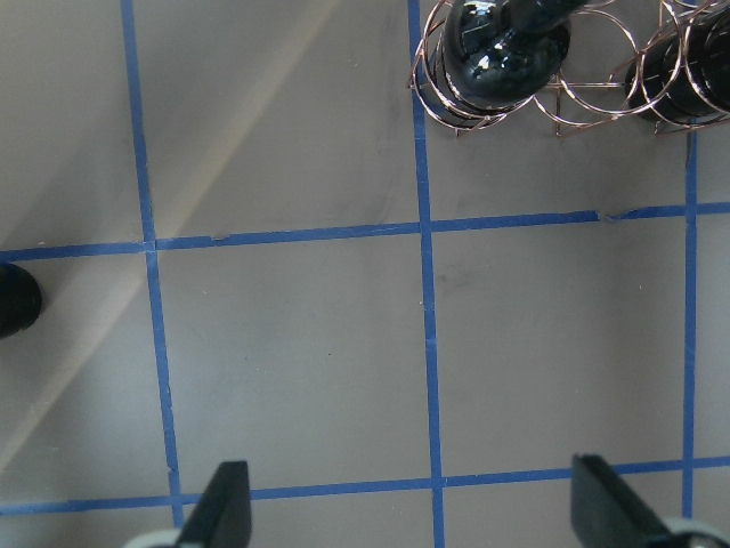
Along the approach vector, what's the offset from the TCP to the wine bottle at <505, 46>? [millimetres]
I'd say 134 millimetres.
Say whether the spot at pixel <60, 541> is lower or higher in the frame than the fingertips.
The spot at pixel <60, 541> is lower in the frame.
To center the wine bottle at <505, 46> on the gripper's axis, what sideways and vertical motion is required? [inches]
Move 2.4 inches right and 6.6 inches up.
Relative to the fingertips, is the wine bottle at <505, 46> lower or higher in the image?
In the image, the wine bottle at <505, 46> appears higher than the fingertips.
